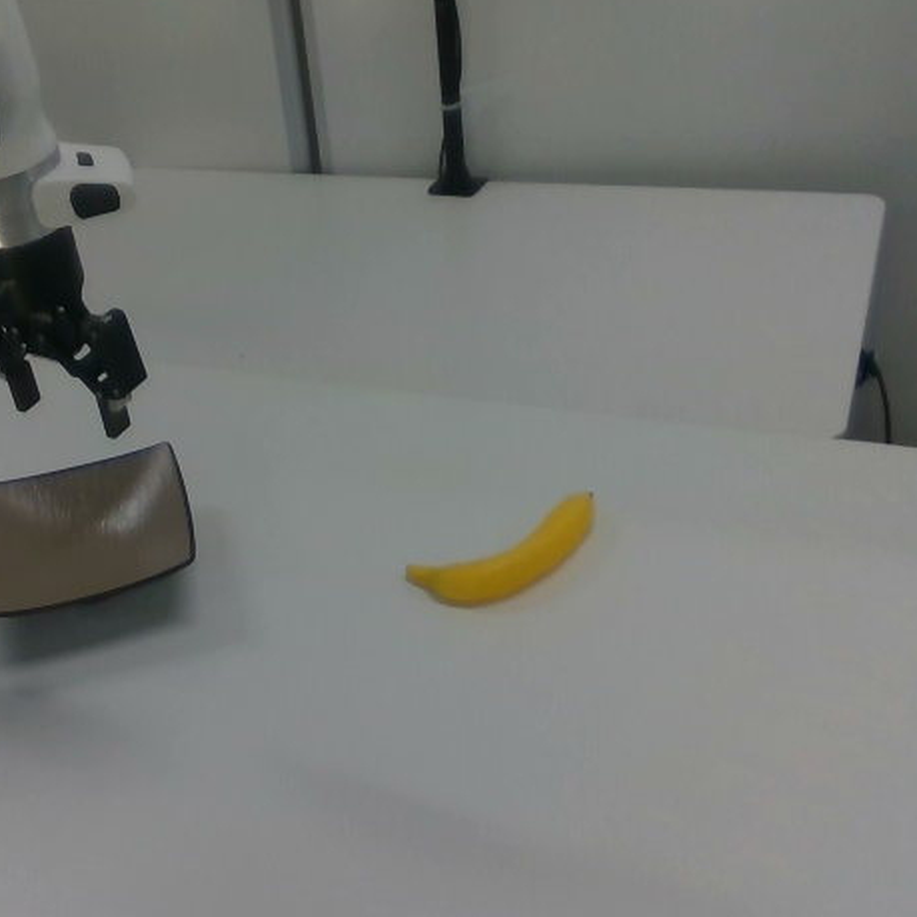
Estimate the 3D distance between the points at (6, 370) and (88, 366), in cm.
9.5
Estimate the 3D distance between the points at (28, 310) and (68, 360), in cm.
4.9
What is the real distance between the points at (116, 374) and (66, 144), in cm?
16.1
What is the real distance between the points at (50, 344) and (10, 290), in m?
0.053
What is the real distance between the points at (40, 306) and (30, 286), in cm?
1.7
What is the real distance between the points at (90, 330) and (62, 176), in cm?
10.8
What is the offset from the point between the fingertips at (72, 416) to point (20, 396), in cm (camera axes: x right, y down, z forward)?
-4.2, -1.6, 0.9
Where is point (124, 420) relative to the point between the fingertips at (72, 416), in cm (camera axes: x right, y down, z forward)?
4.5, 0.4, -3.3
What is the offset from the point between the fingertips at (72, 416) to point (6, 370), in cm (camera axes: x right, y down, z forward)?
-5.0, -3.5, -0.2
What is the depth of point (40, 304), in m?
0.832
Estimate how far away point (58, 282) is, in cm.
83.3
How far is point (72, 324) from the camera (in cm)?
85.0
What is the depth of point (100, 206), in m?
0.808
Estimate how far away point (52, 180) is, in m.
0.786
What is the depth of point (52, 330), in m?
0.861
